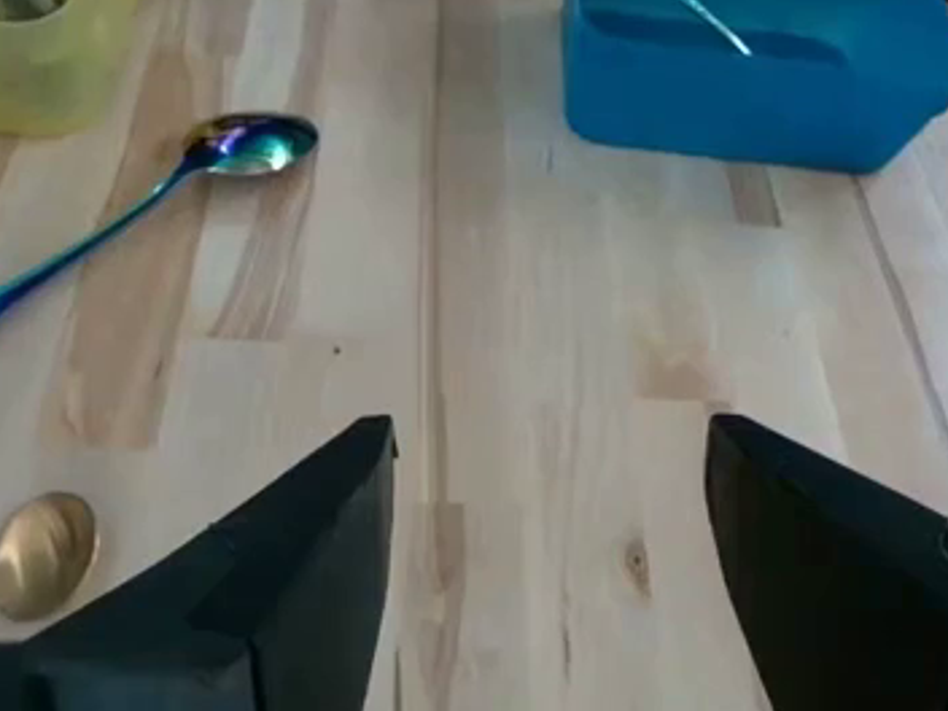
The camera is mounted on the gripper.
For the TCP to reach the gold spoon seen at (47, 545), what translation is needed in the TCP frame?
151 mm to the left, 111 mm down and 135 mm forward in the hand's frame.
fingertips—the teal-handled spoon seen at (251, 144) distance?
I'd put it at 309 mm.
